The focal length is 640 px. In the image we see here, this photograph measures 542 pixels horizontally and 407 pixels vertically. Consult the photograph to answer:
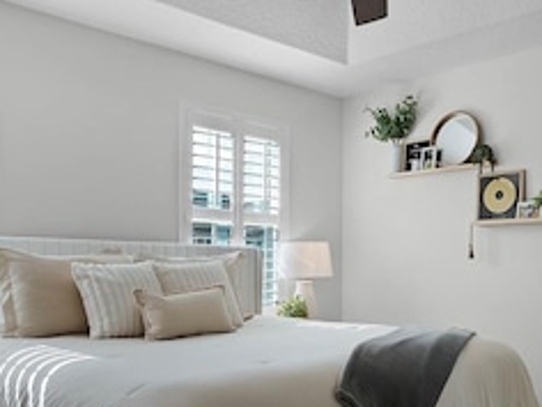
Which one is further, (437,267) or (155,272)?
(437,267)

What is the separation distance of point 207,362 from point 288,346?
50cm

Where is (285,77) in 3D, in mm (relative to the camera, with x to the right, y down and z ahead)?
(152, -980, 5265)

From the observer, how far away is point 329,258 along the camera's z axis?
201 inches

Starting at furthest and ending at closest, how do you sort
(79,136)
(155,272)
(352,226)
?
(352,226), (79,136), (155,272)

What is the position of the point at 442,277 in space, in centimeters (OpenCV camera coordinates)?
(135, 58, 488)

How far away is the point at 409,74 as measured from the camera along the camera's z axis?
5.13m

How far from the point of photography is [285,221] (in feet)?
17.6

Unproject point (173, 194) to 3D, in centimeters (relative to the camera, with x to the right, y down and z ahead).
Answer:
(-66, -4, 468)

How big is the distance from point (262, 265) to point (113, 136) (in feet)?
4.91

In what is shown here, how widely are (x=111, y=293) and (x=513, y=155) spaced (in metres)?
2.91

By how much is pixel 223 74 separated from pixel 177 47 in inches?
18.6

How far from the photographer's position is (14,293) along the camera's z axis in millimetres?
3276

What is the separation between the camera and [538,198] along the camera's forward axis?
13.8 ft

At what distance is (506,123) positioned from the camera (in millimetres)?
4562

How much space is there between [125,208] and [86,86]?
2.61 feet

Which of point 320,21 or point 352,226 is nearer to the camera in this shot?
point 320,21

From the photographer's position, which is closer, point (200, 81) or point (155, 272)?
point (155, 272)

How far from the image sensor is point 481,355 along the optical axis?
2661mm

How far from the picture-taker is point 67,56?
4281 millimetres

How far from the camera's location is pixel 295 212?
5.44 m

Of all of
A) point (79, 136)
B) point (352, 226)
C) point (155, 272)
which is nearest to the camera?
point (155, 272)

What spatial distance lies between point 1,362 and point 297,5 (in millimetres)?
2970
